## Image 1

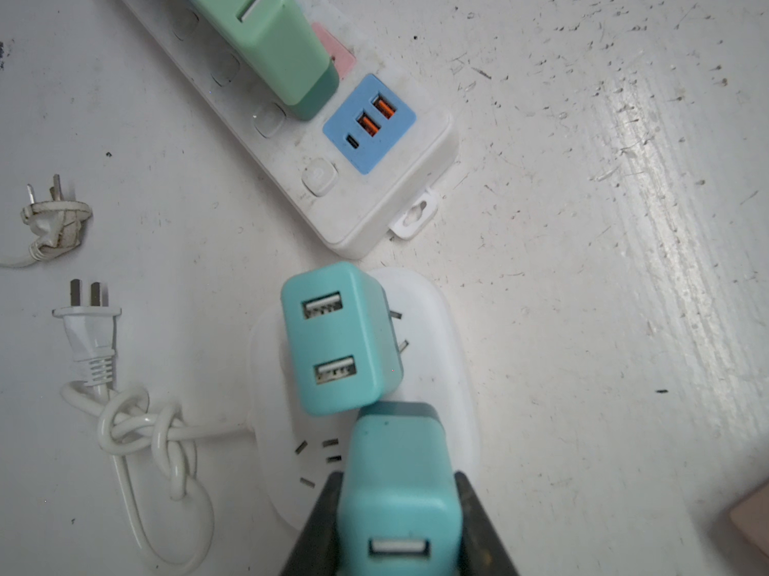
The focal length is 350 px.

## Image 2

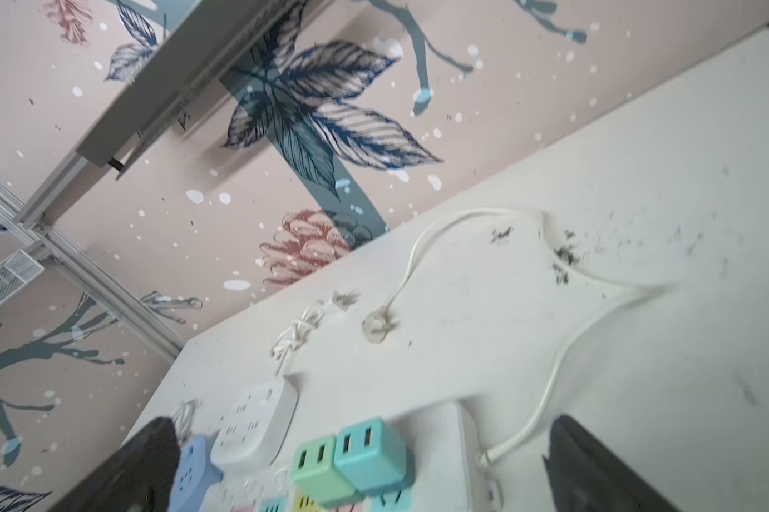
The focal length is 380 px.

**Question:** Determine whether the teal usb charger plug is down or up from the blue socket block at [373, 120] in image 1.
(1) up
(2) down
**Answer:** (1) up

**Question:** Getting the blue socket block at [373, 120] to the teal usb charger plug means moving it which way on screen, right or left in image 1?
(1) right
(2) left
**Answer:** (2) left

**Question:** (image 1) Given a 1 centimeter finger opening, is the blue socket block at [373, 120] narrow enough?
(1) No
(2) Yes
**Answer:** (1) No

